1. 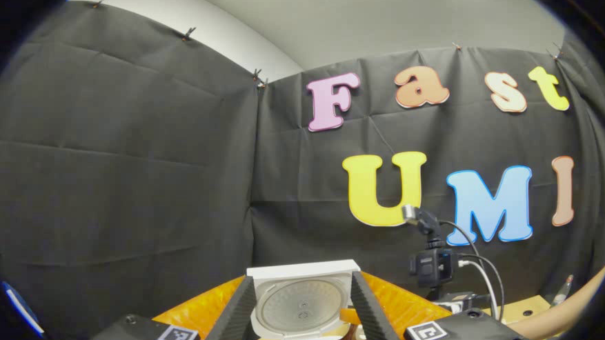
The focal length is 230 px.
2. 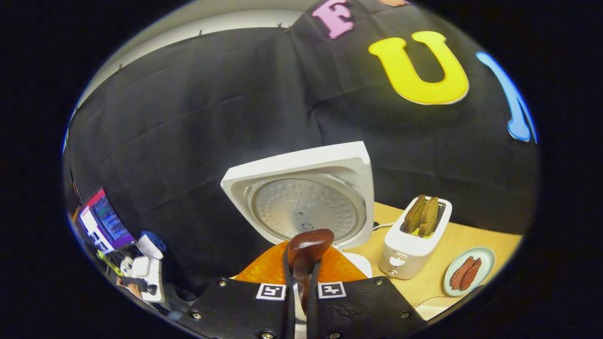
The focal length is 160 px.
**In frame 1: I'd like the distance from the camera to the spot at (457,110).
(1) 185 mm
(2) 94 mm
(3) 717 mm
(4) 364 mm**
(3)

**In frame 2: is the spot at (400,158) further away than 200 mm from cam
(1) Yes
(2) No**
(1)

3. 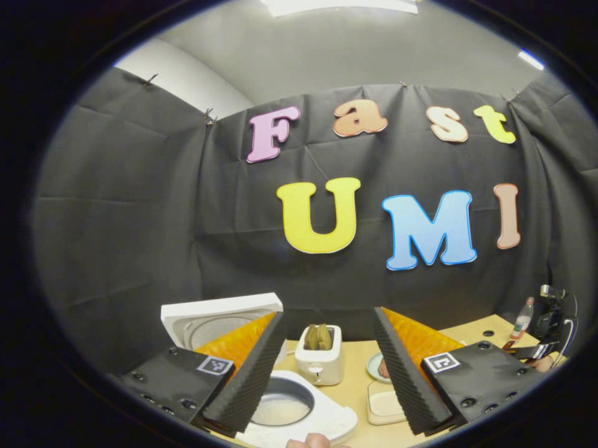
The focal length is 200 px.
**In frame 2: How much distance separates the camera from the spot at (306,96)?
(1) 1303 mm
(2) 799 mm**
(2)

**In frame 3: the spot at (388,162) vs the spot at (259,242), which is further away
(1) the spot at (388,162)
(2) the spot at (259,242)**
(2)

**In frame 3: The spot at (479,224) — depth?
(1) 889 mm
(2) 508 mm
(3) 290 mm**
(2)

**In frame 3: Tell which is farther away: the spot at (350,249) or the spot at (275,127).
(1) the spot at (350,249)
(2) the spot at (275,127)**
(2)

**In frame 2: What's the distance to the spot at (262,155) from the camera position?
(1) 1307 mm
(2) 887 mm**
(2)

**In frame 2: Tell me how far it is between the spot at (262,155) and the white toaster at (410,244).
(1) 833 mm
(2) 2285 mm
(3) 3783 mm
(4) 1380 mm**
(1)

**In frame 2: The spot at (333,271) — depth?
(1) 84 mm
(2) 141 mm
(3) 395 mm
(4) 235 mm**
(1)

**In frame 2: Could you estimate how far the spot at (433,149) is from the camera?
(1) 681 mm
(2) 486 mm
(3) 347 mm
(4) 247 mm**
(3)

